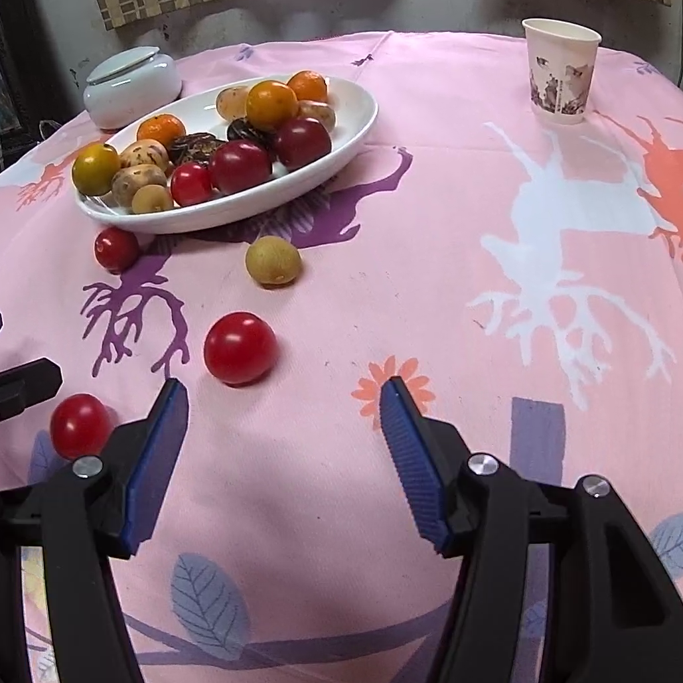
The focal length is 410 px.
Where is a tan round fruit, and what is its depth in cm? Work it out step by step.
Pixel: (272, 261)
Endpoints: (253, 243), (293, 282)
Apparent span = sqrt((293 - 253)^2 + (282 - 243)^2) = 56 px
Real span ≈ 2.9 cm
Depth = focal length * real span / apparent span = 410 * 2.9 / 56 = 21.2 cm
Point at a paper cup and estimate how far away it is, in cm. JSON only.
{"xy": [561, 72], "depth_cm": 24.2}
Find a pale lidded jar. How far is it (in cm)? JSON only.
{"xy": [133, 85], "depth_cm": 44.3}
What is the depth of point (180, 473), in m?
0.152
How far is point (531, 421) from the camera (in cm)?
13.2
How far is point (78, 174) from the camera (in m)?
0.274
